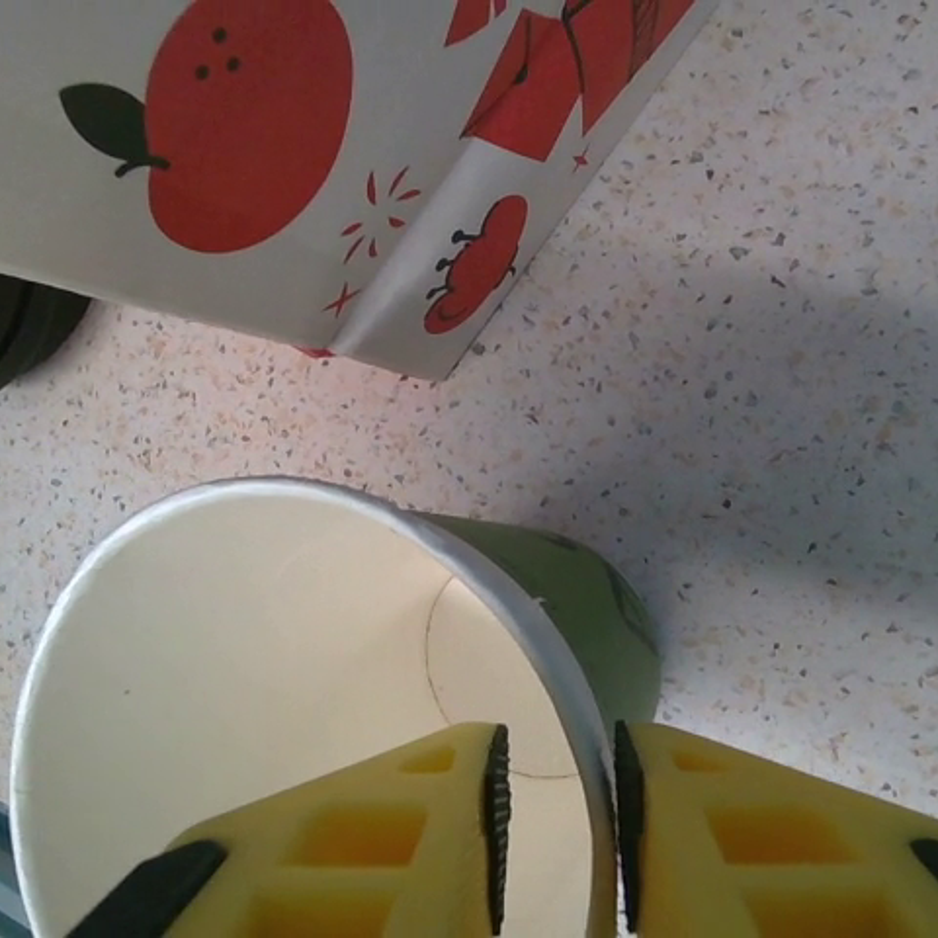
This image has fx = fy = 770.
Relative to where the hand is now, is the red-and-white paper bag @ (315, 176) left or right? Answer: left
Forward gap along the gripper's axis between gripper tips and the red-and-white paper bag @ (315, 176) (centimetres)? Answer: 5.8
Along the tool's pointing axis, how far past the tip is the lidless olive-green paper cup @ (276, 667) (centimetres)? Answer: 4.9
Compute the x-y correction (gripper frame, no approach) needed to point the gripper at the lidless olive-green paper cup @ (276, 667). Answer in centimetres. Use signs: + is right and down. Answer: (-5.5, 2.7)
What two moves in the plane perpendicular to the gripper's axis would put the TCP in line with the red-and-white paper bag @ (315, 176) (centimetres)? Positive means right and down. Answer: (-3.8, -6.2)
